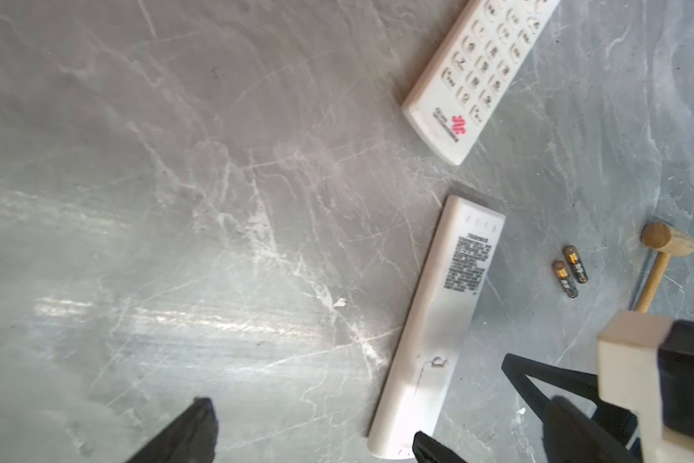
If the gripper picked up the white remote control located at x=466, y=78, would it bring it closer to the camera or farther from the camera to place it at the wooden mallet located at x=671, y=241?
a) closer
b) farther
b) farther
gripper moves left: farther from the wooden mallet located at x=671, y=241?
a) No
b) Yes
b) Yes
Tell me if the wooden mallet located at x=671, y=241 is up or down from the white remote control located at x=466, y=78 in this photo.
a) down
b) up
a) down
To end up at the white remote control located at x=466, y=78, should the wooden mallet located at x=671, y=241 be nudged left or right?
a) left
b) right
a) left
